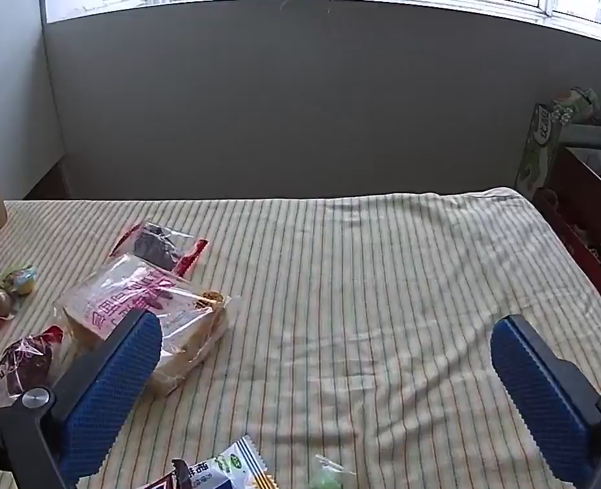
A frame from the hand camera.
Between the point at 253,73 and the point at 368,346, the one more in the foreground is the point at 368,346.
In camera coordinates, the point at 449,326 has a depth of 0.290 m.
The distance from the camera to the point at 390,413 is 0.230 m.
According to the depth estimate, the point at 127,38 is 0.676 m from the camera.
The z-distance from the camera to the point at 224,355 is 0.274 m.
